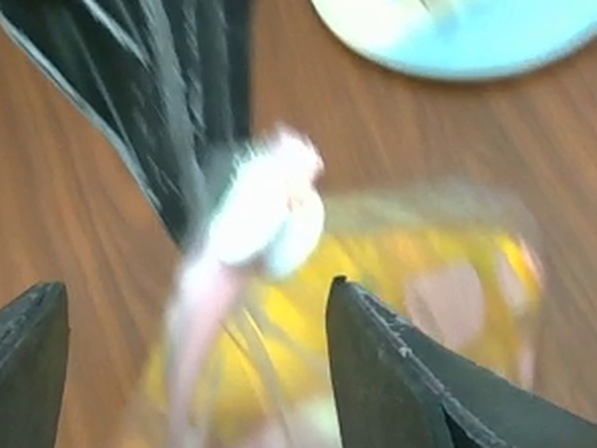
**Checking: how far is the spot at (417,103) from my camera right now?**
Around 0.483m

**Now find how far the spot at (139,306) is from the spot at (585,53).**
Around 0.299m

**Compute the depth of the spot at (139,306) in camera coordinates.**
Around 0.466m

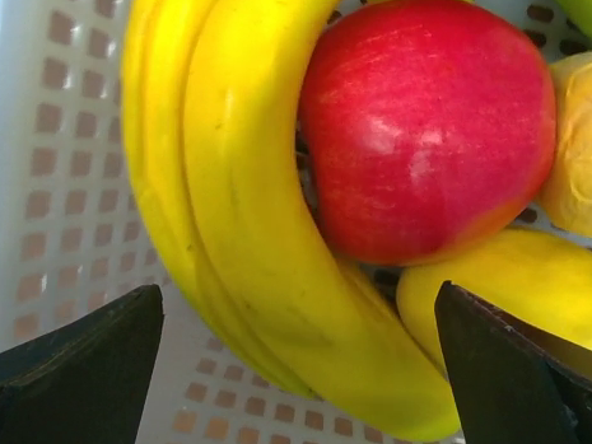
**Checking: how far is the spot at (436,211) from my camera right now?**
Around 0.135m

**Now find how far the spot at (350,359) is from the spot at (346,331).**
Around 0.010m

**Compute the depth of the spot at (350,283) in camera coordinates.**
Around 0.159m

